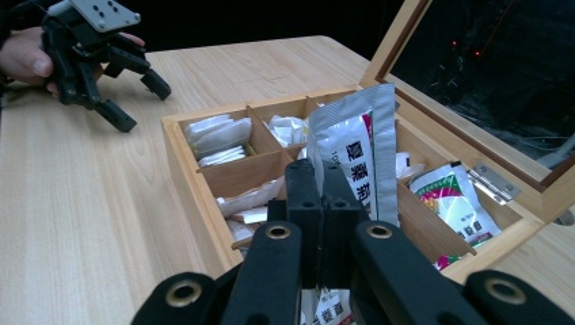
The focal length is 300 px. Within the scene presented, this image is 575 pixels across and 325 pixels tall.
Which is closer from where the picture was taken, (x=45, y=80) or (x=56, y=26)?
(x=56, y=26)

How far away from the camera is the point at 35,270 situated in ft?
0.729

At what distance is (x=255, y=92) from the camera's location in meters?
0.460

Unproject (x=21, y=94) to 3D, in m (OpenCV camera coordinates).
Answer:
(-0.347, -0.089, 0.382)

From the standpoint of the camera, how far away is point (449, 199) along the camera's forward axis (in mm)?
248

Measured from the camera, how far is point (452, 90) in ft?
0.941

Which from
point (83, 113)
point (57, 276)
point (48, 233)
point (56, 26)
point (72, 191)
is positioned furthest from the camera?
point (83, 113)

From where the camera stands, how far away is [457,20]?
281mm

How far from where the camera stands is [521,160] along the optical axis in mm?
241

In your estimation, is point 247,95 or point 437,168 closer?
point 437,168

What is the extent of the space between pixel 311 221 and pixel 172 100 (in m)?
0.390

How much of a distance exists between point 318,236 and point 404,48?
31.1 centimetres

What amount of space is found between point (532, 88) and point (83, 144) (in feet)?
1.442

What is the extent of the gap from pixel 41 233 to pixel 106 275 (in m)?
0.074

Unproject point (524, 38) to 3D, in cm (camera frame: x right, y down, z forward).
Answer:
(19.7, -10.3, 24.3)

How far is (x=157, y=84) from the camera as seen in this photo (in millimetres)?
399

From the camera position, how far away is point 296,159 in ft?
0.839

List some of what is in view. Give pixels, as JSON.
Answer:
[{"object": "silver sachet", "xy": [360, 156]}]
